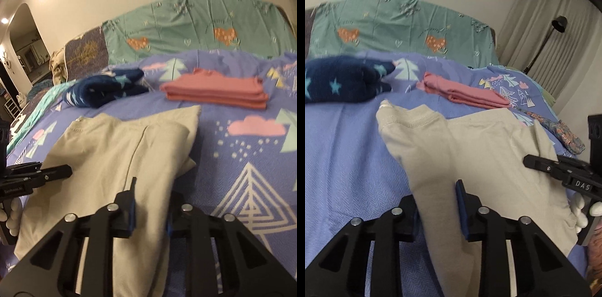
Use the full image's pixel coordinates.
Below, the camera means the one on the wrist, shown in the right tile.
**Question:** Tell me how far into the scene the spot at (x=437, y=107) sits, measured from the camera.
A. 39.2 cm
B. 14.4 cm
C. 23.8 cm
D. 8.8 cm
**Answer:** C

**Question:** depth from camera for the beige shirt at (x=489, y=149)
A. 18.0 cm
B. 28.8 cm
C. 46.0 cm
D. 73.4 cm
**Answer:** A

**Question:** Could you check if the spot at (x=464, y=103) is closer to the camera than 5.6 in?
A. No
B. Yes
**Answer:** A

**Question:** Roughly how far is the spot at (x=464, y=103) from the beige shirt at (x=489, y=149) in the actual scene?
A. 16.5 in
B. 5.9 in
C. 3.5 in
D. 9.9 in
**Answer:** B

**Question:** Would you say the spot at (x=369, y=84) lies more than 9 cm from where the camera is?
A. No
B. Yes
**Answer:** B

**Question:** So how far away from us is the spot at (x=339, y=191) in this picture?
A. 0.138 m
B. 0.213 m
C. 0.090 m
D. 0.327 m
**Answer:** C

